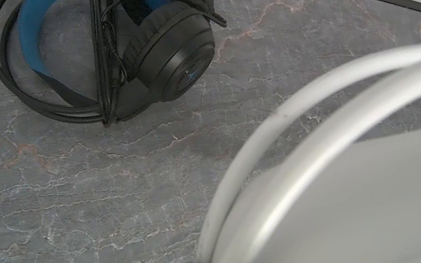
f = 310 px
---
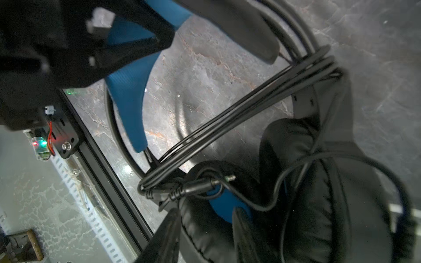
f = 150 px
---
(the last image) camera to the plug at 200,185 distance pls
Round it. Around 4 inches
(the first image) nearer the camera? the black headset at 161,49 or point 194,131 The black headset at 161,49
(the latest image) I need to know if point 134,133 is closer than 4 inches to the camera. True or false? False
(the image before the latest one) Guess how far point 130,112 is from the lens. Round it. Around 12 inches
